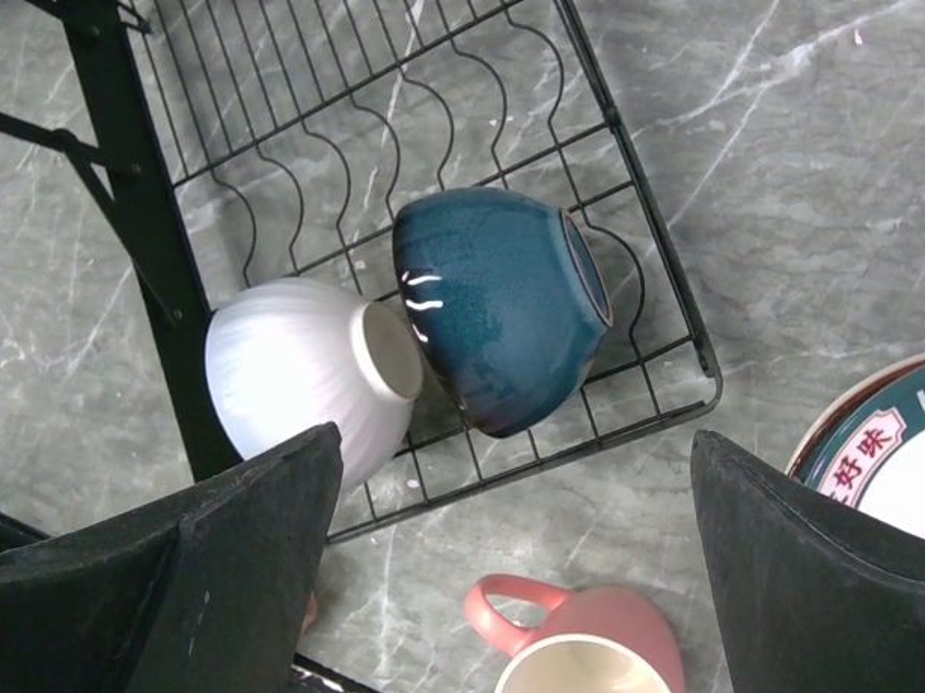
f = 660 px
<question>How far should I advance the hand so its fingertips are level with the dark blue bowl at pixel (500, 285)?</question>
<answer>117 millimetres more.</answer>
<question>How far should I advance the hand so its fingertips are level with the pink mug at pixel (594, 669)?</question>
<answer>19 millimetres more.</answer>
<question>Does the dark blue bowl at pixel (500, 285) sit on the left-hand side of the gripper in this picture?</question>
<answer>Yes.</answer>
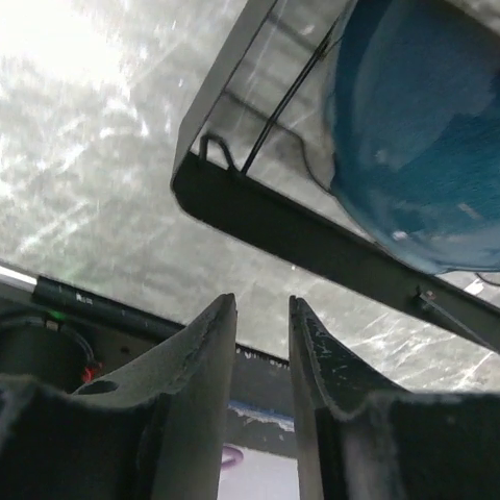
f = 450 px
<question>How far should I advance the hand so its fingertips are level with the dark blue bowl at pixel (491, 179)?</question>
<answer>26 millimetres more.</answer>
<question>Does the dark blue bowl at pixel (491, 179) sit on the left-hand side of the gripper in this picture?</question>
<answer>No.</answer>
